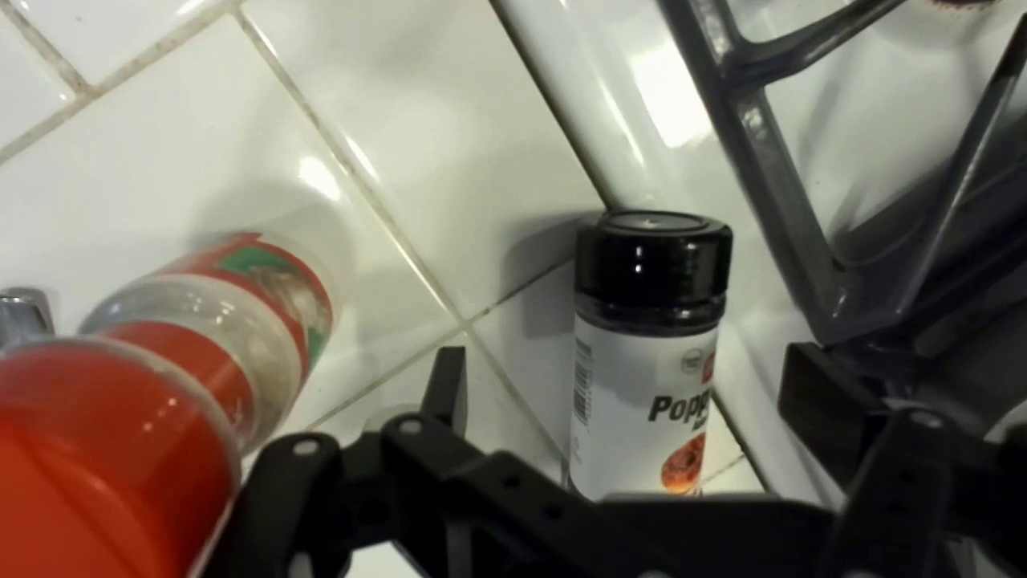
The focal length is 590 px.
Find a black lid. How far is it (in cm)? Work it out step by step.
Location: (654, 255)
Edges: (576, 256), (729, 262)
Apparent span = √((729 - 576)² + (262 - 256)²) = 153 px
Physical span ≈ 4.1 cm
Distance from the camera = focal length · physical span / apparent span = 590 · 4.1 / 153 = 15.8 cm
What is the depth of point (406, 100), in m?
0.169
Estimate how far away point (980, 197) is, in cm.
22.0
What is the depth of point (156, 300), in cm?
11.4
